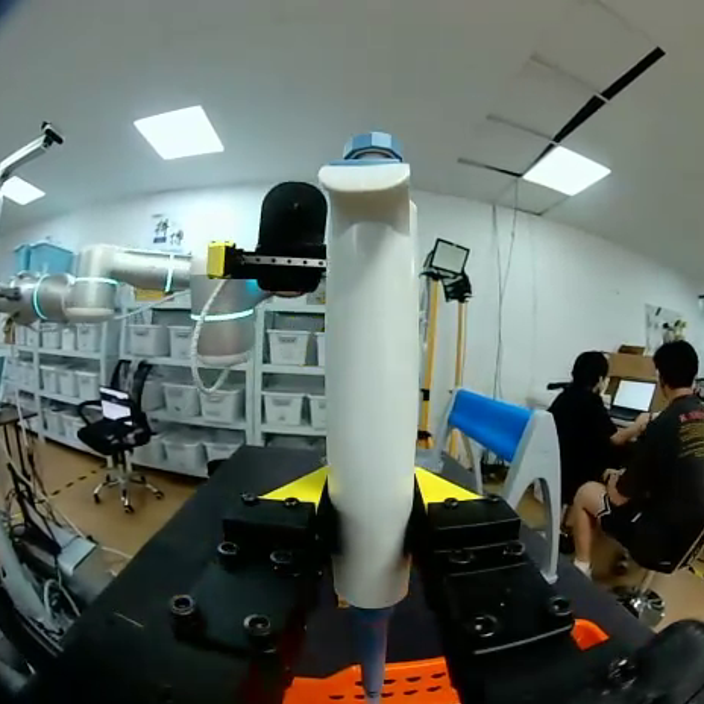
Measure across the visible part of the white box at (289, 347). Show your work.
True size ≈ 26.2 cm
Edges: (269, 346), (307, 348)
Size in the image = sqrt((307 - 269)^2 + (348 - 346)^2) = 38 px
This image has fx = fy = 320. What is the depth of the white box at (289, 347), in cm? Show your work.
Depth = focal length * true size / size in the image = 320 * 26.2 / 38 = 220.6 cm
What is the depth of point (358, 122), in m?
1.77
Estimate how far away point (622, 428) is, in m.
1.29
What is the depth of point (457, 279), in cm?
227.0
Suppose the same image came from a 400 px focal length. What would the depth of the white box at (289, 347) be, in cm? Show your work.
Depth = focal length * true size / size in the image = 400 * 26.2 / 38 = 275.8 cm
